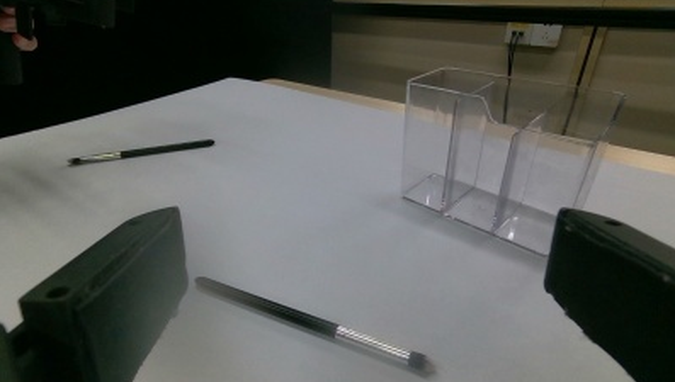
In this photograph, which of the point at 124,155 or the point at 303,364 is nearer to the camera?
the point at 303,364

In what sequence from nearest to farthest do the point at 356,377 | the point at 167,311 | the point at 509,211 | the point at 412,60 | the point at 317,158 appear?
the point at 167,311, the point at 356,377, the point at 509,211, the point at 317,158, the point at 412,60

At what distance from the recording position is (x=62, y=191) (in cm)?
35.0

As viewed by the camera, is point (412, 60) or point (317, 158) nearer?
point (317, 158)

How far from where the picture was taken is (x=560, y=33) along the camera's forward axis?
1.237 m

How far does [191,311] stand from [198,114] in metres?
0.376

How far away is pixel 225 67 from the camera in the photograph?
3.477 feet

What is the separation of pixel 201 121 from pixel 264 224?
27.5cm

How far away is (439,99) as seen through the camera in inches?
10.17

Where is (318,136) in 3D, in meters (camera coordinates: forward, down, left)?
(0.447, -0.066, 0.023)

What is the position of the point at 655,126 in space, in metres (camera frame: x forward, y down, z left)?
(1.195, -0.207, -1.018)

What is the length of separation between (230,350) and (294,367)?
0.038 metres

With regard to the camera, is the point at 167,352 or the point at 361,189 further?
the point at 361,189

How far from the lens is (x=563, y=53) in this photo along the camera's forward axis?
1.268m

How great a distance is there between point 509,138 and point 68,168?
0.428 metres

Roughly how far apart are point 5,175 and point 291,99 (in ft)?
1.193

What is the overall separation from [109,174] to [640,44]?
1.460 metres

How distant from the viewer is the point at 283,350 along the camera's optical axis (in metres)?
0.196

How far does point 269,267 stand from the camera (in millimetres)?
252

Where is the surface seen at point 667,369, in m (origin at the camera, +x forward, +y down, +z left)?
(0.062, 0.030, -0.055)

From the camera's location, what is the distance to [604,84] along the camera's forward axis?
4.060 feet

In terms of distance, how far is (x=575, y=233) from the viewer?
7.9 cm

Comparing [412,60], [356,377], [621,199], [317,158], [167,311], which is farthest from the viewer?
[412,60]
